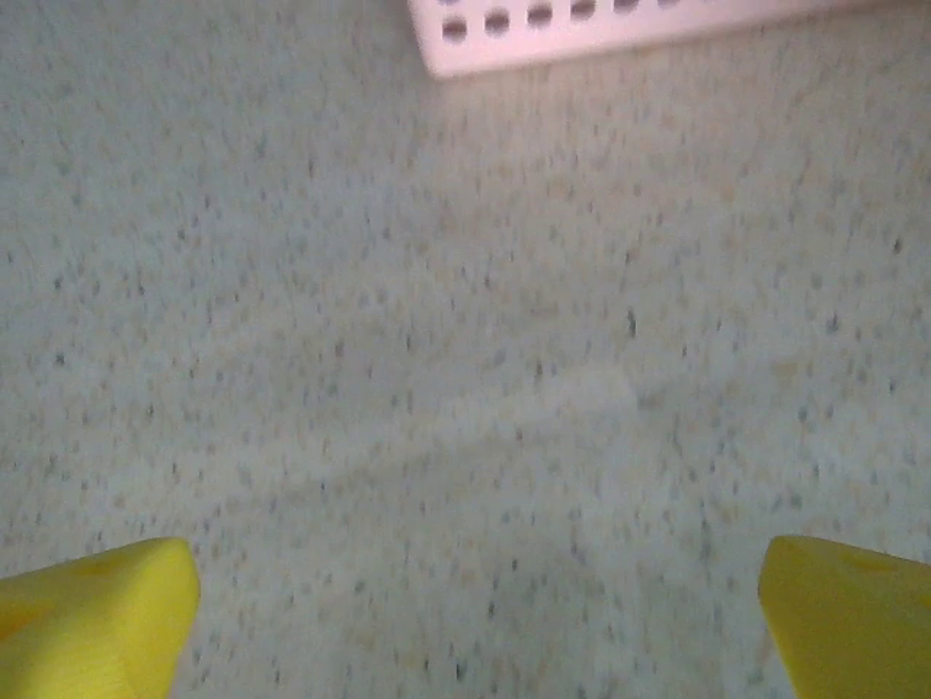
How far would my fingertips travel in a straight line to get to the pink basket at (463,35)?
The gap between the jaw tips and the pink basket at (463,35) is about 180 mm.
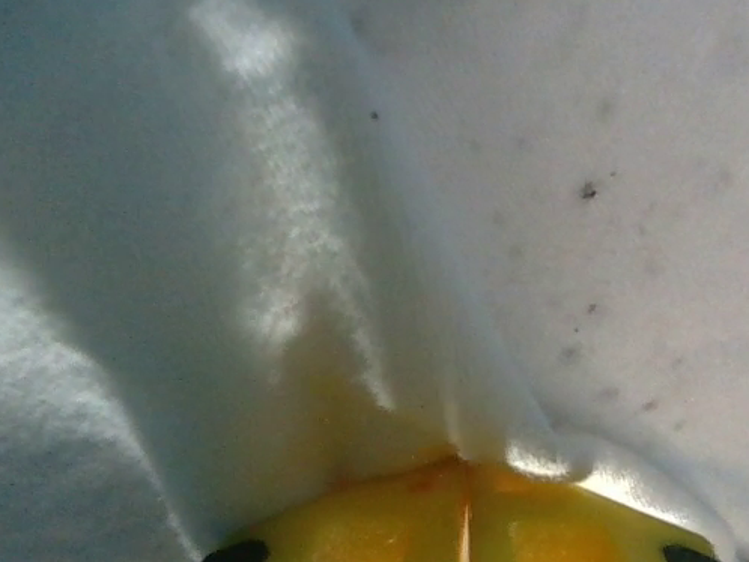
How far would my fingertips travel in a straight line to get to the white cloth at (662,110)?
The gap between the jaw tips and the white cloth at (662,110) is about 63 mm.
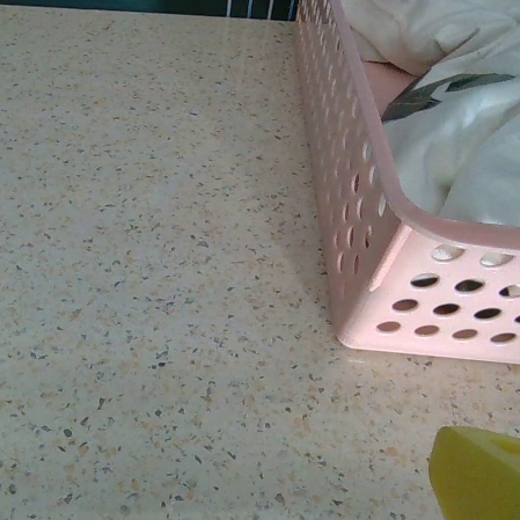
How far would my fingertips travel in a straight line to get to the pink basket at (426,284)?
The gap between the jaw tips and the pink basket at (426,284) is about 101 mm.
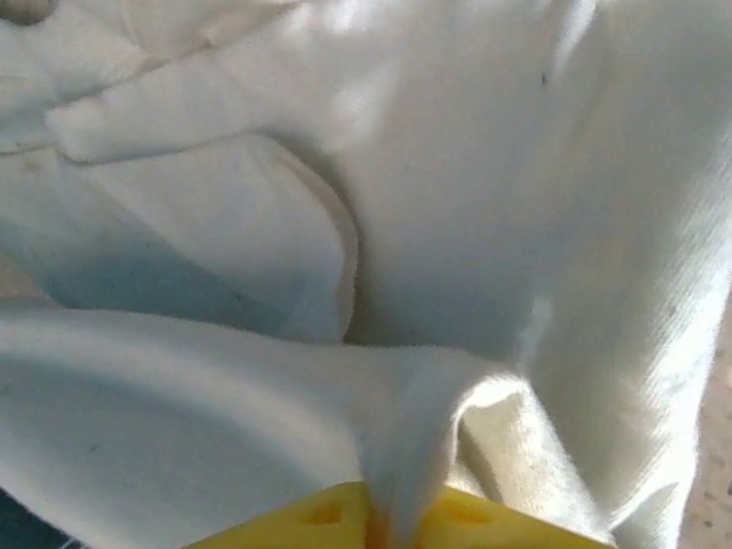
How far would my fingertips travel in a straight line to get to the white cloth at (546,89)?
The gap between the jaw tips and the white cloth at (546,89) is about 69 mm.
